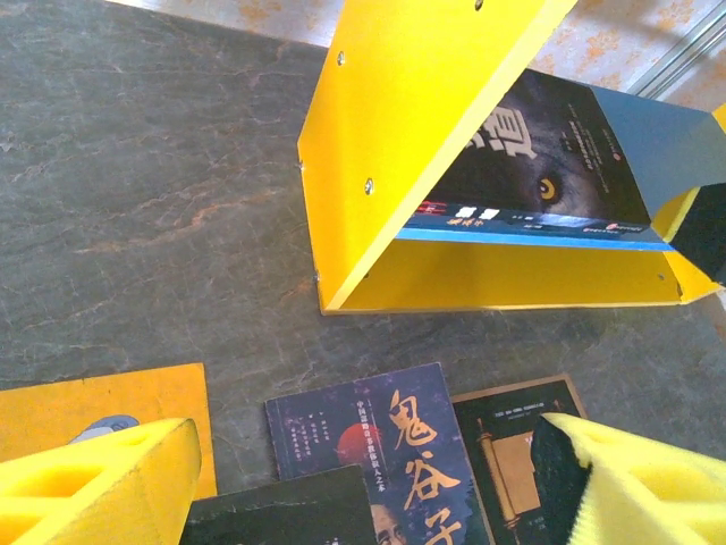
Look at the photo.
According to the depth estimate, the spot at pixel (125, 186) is 390 millimetres from the camera.
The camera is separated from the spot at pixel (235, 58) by 511 millimetres.
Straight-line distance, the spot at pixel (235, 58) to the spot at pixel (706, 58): 681 millimetres.
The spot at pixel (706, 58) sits 660 millimetres from the camera.
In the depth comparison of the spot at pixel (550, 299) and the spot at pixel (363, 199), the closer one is the spot at pixel (363, 199).
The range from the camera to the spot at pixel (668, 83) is 709 millimetres.
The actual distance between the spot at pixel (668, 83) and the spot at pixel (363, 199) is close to 684 millimetres.
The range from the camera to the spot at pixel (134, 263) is 362 millimetres.
